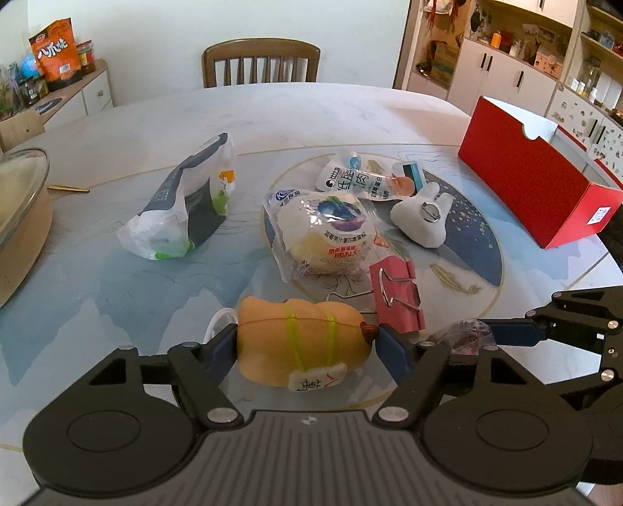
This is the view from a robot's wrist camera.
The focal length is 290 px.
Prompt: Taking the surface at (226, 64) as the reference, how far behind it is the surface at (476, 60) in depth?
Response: 79.0 cm

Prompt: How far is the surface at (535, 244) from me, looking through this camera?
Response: 28.3 cm

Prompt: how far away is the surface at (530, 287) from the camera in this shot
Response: 23.5 cm

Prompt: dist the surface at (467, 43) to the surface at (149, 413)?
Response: 292.9 cm

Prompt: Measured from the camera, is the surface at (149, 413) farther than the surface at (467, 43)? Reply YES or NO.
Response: NO

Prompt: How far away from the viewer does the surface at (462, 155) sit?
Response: 38.8 cm

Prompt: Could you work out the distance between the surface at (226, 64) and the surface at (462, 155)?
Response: 101.3 cm

